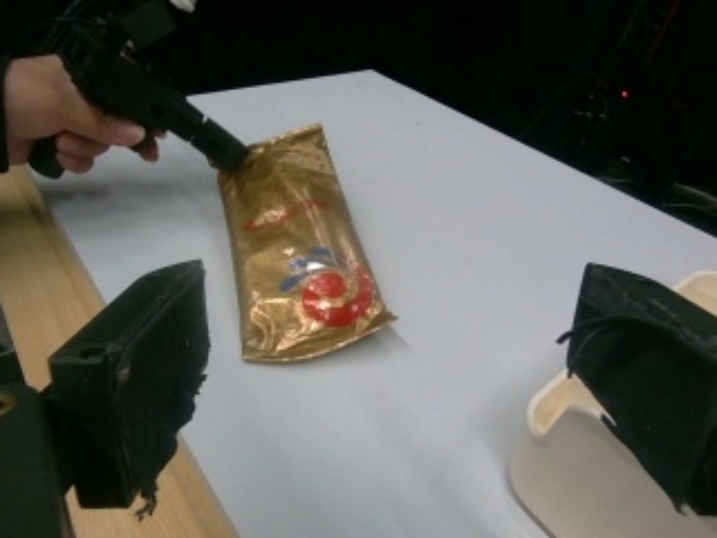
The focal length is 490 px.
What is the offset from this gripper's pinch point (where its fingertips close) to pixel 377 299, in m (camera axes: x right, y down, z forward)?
(0.008, 0.013, 0.207)

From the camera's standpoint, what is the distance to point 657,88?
189.0 centimetres

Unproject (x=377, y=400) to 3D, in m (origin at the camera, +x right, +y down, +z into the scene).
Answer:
(0.011, 0.075, 0.279)

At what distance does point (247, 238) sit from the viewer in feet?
1.125

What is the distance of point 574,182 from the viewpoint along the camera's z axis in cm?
53.5

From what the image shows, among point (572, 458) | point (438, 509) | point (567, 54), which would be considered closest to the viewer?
point (572, 458)

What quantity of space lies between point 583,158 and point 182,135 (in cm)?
193.0

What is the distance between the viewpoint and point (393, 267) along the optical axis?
0.377m

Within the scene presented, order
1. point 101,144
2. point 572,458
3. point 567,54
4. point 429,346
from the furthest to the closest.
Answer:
point 567,54 → point 101,144 → point 429,346 → point 572,458

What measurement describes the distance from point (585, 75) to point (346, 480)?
159.1cm

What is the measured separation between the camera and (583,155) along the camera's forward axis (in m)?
1.947

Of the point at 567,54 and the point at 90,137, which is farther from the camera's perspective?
the point at 567,54

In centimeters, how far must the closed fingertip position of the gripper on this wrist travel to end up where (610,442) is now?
12.1

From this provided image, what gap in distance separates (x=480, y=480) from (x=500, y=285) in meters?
0.165

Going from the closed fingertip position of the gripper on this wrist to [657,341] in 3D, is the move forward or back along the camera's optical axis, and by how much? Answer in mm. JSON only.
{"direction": "back", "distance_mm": 34}

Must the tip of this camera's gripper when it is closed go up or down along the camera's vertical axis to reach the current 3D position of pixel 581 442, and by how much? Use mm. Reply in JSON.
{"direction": "down", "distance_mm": 60}

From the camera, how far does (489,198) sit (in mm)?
483

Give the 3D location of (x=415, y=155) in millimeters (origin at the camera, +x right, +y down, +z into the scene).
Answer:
(62, -124, 535)

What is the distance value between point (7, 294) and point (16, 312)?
0.022 metres

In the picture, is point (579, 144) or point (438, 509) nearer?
point (438, 509)

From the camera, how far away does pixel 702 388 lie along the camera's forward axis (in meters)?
0.071

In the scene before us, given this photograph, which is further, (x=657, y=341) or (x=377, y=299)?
(x=377, y=299)

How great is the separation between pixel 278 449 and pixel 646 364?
0.202 m

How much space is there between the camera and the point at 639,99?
193.9 centimetres

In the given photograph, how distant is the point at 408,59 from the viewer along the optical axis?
161.7 centimetres

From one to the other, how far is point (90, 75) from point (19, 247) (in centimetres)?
15.4

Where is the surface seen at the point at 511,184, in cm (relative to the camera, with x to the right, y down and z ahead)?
(15.9, -8.8, 51.3)
